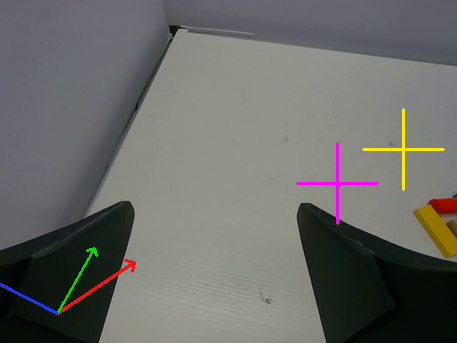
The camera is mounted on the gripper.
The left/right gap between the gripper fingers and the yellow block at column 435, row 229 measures 12 inches to the right.
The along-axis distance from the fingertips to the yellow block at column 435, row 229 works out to 5 inches.
